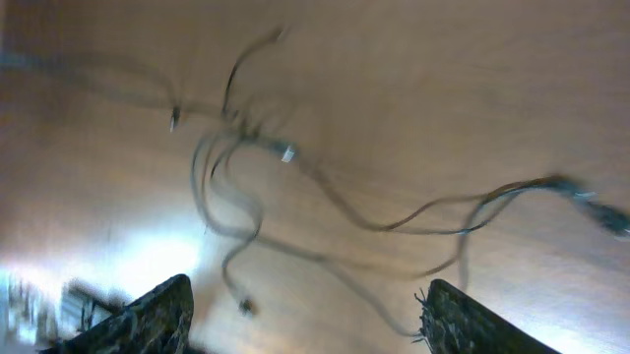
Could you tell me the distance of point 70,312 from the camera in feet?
2.055

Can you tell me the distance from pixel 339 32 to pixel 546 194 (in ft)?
1.056

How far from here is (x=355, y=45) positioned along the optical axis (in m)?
0.428

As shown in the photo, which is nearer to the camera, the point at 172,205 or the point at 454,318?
the point at 454,318

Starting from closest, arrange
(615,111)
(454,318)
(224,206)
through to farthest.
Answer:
(454,318) → (615,111) → (224,206)

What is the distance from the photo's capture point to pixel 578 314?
337 millimetres

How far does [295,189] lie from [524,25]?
13.40 inches

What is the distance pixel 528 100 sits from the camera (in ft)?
1.159

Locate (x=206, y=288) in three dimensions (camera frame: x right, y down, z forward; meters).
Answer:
(-0.176, 0.187, 0.529)

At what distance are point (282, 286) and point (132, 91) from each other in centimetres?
45.0

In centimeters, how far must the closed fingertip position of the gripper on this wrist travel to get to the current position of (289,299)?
40.4

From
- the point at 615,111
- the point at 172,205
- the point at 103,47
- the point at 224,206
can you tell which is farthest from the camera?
the point at 103,47

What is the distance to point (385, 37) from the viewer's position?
0.413 metres

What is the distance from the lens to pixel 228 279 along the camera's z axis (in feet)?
1.678

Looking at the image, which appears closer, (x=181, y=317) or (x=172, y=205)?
(x=181, y=317)

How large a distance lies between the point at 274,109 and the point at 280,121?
0.068 feet

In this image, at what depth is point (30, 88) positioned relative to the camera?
2.360 ft

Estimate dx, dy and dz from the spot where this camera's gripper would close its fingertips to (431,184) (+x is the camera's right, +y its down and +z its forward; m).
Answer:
(0.147, -0.025, 0.298)

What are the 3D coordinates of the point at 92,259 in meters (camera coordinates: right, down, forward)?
(-0.445, 0.168, 0.641)

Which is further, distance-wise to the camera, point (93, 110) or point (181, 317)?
point (93, 110)

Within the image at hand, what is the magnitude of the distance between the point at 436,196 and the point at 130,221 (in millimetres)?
538

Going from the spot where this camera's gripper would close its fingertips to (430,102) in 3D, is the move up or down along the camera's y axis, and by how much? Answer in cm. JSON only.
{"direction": "up", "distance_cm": 12.5}

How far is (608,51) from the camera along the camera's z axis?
12.84 inches

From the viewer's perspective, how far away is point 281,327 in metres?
0.476

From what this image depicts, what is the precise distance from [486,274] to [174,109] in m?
0.531

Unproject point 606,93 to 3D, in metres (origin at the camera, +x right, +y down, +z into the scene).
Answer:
(0.304, -0.085, 0.327)

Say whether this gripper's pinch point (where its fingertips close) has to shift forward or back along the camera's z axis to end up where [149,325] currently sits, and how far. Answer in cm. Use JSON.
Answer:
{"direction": "back", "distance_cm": 2.5}
